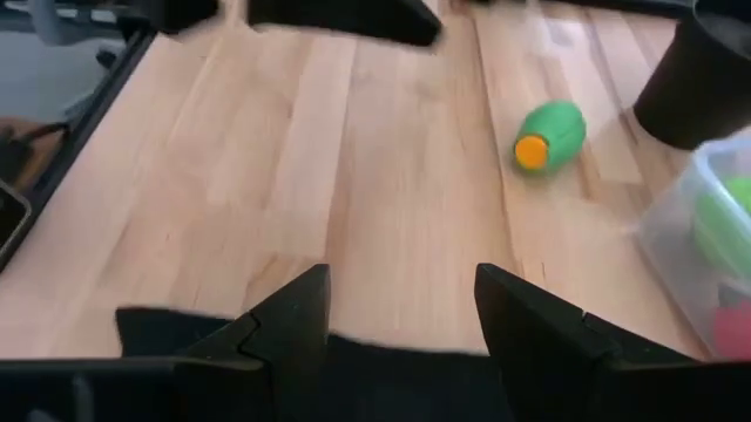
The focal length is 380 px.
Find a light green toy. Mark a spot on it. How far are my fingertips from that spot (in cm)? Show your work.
Where the fingertips would meet: at (411, 279), depth ~ 10.9 cm
Light green toy: at (552, 135), depth ~ 30.2 cm
Ahead = object depth - fingertip depth = 30.2 - 10.9 = 19.3 cm
Right of the fingertips ~ 13.1 cm
Down from the fingertips ~ -8.1 cm
Distance = sqrt(ahead**2 + right**2 + down**2) = sqrt(19.3**2 + 13.1**2 + (-8.1)**2) = 24.7 cm
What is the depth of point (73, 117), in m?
0.30
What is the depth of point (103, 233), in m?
0.25
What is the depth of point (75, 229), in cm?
25.2
